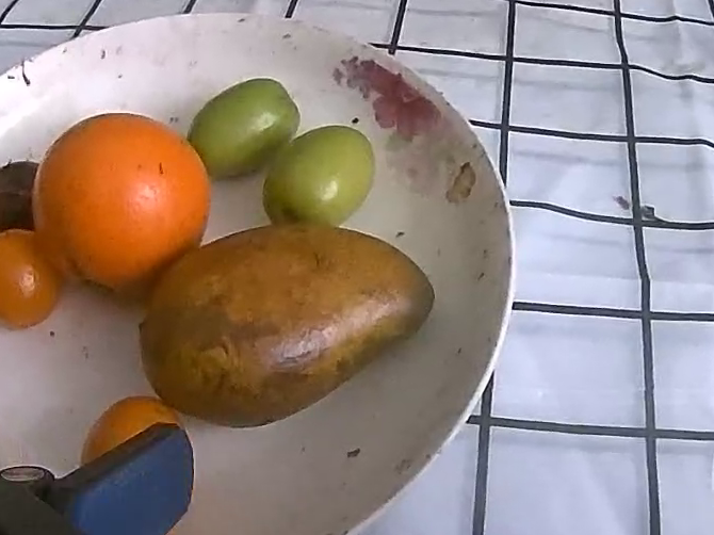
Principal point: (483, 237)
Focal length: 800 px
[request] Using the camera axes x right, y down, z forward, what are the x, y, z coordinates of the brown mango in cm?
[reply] (-4.6, 1.9, 18.4)
